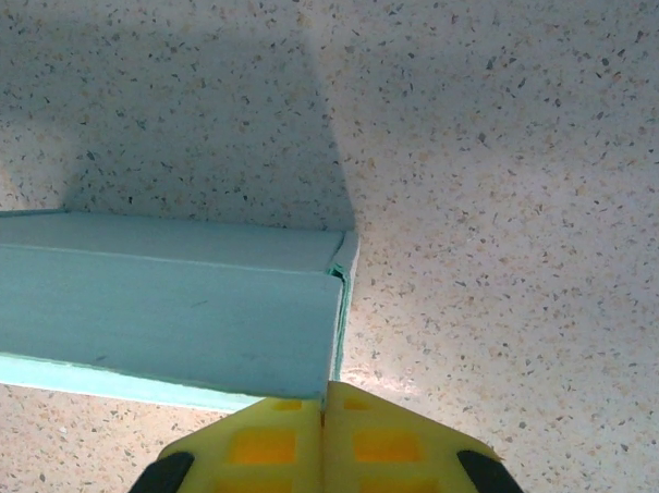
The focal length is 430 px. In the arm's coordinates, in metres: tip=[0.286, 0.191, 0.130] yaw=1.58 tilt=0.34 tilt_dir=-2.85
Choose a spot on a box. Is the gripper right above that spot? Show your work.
Box: at (154, 310)
Going straight down, the gripper lands at: (346, 288)
Offset right in the image ≈ -0.043 m
Offset up in the image ≈ 0.018 m (as if seen from straight overhead; perspective puts the point's pixel below the landing spot)
Image right, in the arm's axes = (cos(yaw), sin(yaw)) = (cos(1.58), sin(1.58)) = (-0.009, 1.000)
Image up, in the arm's axes = (-sin(yaw), cos(yaw)) = (-1.000, -0.009)
Move = offset right * image right + offset up * image up = -0.043 * (-0.009, 1.000) + 0.018 * (-1.000, -0.009) = (-0.018, -0.043) m
Target = tip + move = (0.286, 0.191) + (-0.018, -0.043) = (0.268, 0.148) m
Distance to move = sqrt((-0.018)^2 + (-0.043)^2) = 0.047 m
Lined up (within 0.02 m)? 0.047 >= 0.02, so no
